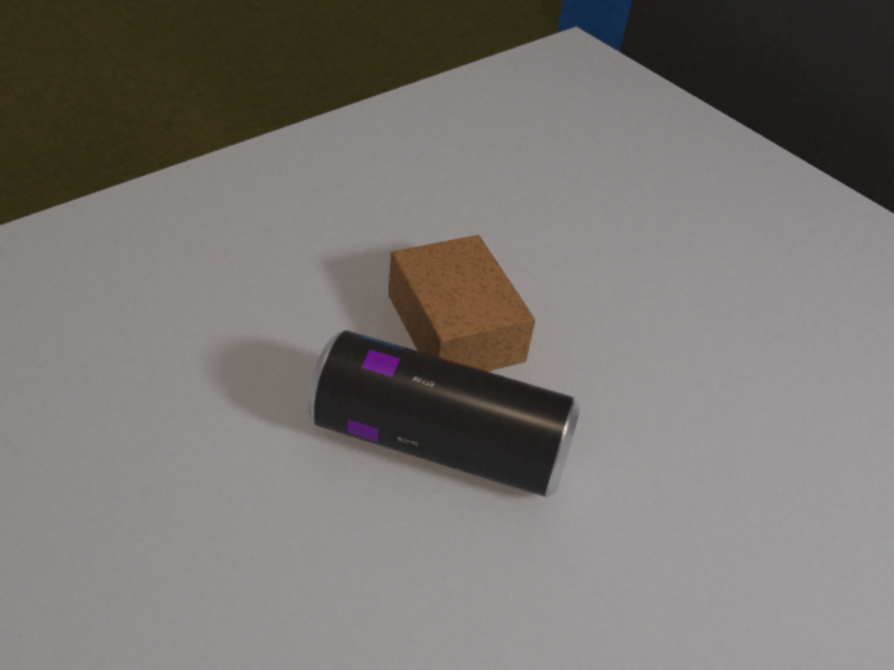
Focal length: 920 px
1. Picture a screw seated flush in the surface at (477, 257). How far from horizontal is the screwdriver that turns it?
Approx. 90°
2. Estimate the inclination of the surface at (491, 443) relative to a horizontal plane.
Approx. 58°
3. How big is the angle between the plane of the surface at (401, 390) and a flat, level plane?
Approx. 31°
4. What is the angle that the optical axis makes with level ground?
Approx. 45°
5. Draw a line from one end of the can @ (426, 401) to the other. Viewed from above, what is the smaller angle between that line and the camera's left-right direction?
Approx. 17°
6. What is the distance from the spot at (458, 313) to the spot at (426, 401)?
Approx. 3 in
